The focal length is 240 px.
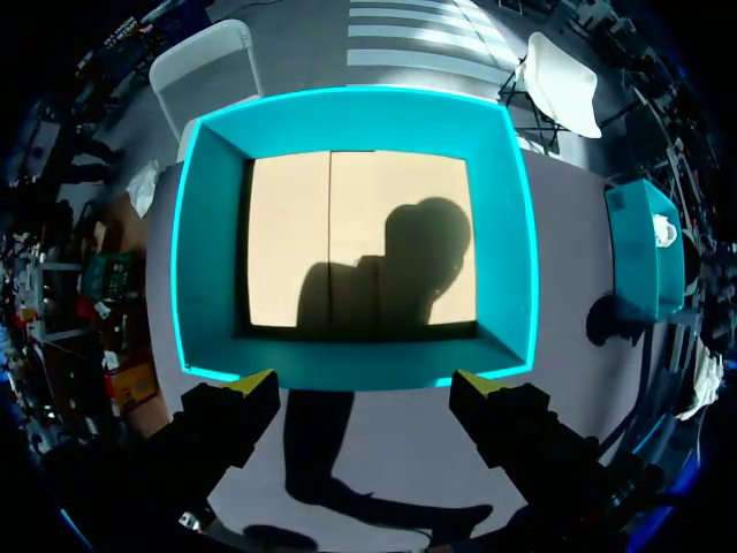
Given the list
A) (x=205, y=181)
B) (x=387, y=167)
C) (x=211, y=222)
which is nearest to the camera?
(x=205, y=181)

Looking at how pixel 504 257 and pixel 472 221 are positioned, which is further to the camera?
pixel 472 221

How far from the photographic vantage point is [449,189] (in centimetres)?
33.3

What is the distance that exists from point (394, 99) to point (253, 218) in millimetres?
254

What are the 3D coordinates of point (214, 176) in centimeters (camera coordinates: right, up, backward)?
(-19.9, 13.8, -25.3)

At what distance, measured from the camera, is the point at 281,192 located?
329 mm

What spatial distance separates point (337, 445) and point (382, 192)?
0.405 meters

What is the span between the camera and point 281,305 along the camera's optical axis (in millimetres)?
331

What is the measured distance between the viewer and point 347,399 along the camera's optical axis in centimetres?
33.8

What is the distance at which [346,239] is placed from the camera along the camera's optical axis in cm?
33.2

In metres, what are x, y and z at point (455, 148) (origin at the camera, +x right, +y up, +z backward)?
(0.131, 0.197, -0.303)

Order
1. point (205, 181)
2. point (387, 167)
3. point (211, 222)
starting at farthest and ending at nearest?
point (387, 167) > point (211, 222) > point (205, 181)

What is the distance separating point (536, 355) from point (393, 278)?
0.970ft

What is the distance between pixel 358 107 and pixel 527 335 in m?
0.305

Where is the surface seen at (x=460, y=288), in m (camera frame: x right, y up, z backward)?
(0.135, -0.009, -0.334)

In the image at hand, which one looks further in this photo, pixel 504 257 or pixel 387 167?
pixel 387 167

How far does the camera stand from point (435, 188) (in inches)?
13.08

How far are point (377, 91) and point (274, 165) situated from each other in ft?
0.662

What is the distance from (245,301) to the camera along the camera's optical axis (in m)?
0.331

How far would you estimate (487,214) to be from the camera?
0.287m

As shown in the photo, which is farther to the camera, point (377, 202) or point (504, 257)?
point (377, 202)

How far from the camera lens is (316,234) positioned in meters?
0.331

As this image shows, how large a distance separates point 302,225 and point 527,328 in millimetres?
310
